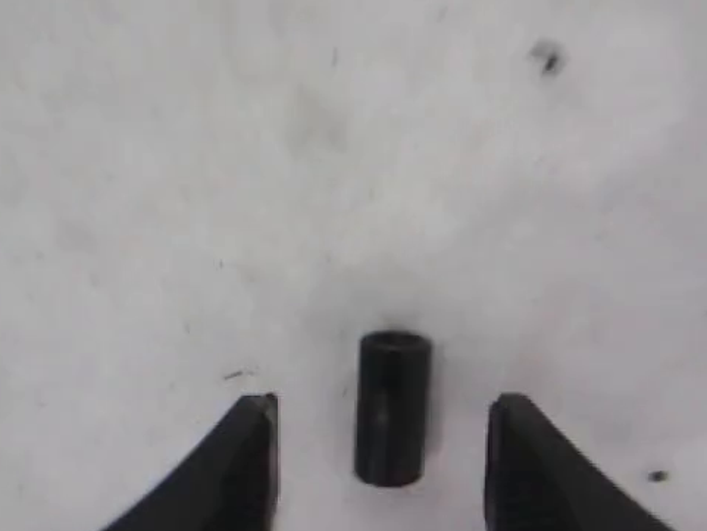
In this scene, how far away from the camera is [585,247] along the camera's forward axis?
210mm

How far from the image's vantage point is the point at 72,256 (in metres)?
0.212

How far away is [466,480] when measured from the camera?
0.219m

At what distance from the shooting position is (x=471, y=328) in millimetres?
213

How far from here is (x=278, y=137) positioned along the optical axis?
206 mm

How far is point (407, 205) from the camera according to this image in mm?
209

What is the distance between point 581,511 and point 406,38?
0.496ft

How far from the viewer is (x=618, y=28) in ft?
0.656

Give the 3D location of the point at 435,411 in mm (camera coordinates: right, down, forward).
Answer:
(25, 44, 216)

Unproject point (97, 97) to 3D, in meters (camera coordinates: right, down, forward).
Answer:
(-0.071, -0.047, 0.205)

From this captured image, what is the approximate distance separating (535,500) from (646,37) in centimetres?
15.7

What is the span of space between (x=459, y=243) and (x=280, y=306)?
56 millimetres

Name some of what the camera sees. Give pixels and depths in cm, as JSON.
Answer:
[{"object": "black sleeve", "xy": [393, 406], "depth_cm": 19.7}]

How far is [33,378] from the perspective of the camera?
0.216 m

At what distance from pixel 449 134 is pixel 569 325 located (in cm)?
6.7
